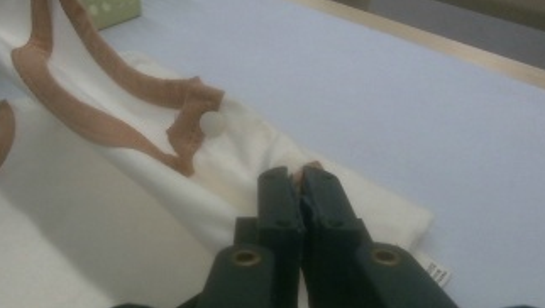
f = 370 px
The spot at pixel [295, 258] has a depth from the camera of seventy-eight millimetres.
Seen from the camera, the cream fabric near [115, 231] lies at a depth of two hundred millimetres.
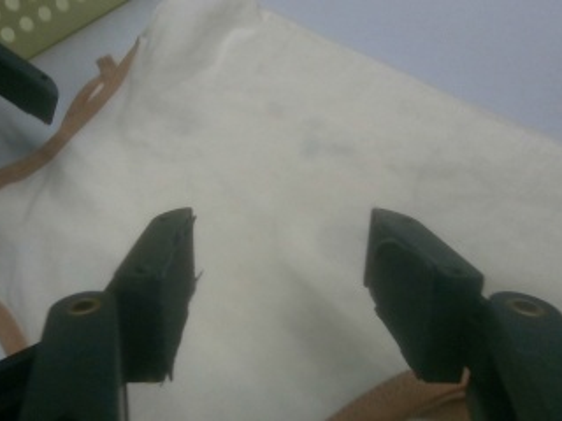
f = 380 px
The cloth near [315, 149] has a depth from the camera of one hundred ninety millimetres.
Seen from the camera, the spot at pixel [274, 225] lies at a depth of one hundred sixty-nine millimetres.
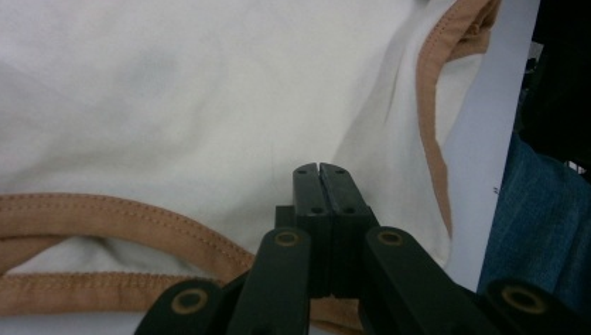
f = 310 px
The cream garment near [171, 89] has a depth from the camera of one hundred twenty millimetres.
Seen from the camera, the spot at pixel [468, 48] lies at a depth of one hundred sixty-two millimetres.
